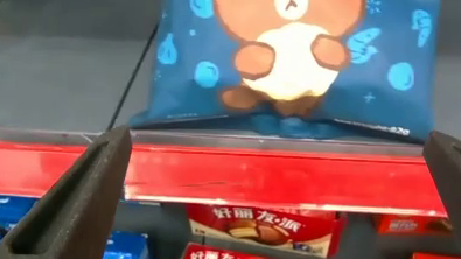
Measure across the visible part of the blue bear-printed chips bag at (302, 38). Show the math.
Real size ≈ 16.9 cm
Opposite edges: (157, 35), (434, 41)
Apparent size = sqrt((434 - 157)^2 + (41 - 35)^2) = 277 px
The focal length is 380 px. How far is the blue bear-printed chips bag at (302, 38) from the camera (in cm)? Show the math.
Depth = focal length * real size / apparent size = 380 * 16.9 / 277 = 23.2 cm
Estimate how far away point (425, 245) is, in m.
0.657
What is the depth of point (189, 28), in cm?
22.2
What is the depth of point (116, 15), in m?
0.377
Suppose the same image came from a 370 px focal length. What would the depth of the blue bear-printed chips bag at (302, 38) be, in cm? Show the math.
Depth = focal length * real size / apparent size = 370 * 16.9 / 277 = 22.6 cm
